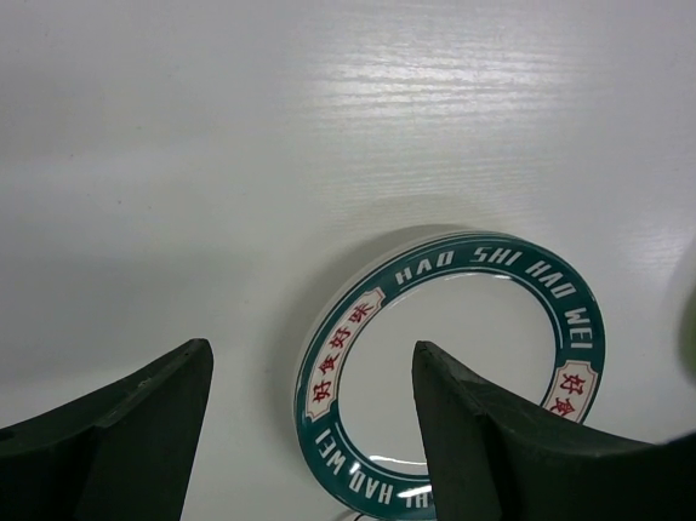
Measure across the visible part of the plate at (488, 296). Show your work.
Real size ≈ 18.4 cm
Edges: (304, 457), (580, 275)
Size in pixels = √((580 − 304)² + (457 − 275)²) = 331 px
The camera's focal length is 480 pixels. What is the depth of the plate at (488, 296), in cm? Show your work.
Depth = focal length × real size / size in pixels = 480 × 18.4 / 331 = 26.7 cm
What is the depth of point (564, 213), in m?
0.28
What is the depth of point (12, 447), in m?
0.07
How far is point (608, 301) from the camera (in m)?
0.32
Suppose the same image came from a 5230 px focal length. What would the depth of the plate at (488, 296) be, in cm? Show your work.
Depth = focal length × real size / size in pixels = 5230 × 18.4 / 331 = 290.7 cm
